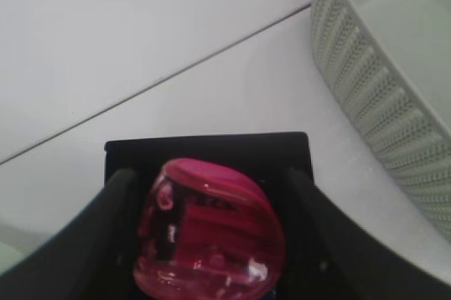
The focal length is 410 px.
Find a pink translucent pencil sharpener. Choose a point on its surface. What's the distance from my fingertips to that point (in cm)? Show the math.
Where the fingertips would meet: pixel (210, 200), depth ≈ 12.0 cm
Pink translucent pencil sharpener: pixel (210, 235), depth ≈ 10.7 cm
Ahead = object depth - fingertip depth = 10.7 - 12.0 = -1.3 cm
Right of the fingertips ≈ 0.0 cm
Down from the fingertips ≈ 0.5 cm
Total distance = sqrt(ahead^2 + right^2 + down^2) = sqrt((-1.3)^2 + 0.0^2 + 0.5^2) = 1.4 cm
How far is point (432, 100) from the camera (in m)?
0.261
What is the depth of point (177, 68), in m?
0.267
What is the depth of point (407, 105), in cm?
17.5
